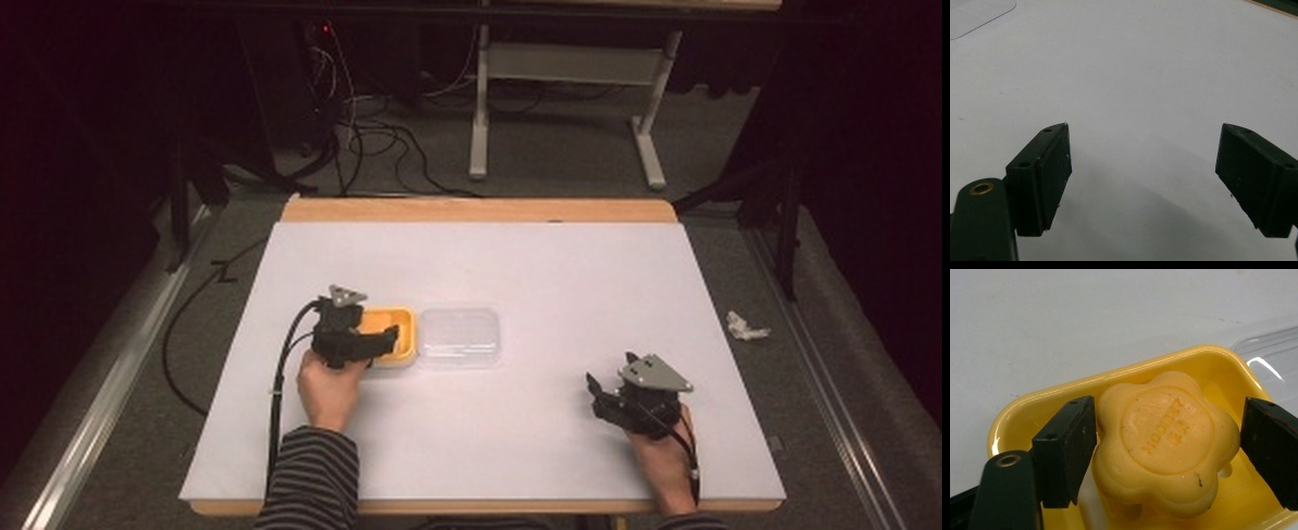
Find the distance between the spot at pixel (x=1052, y=490) and the camera. Use cm. Just the number.
7.4
So how far away from us is the spot at pixel (x=1037, y=459) in this picture, in cm? Just the number.
7.1
So how far is the spot at pixel (x=1052, y=490) from the spot at pixel (x=1037, y=459), in cm? Just the number.
1.1
Are the camera and the spot at pixel (x=1056, y=474) separated by more than 20 cm? (yes/no)
no
camera to the spot at pixel (x=1297, y=498) distance pls
Use cm. Just the number.
6.9
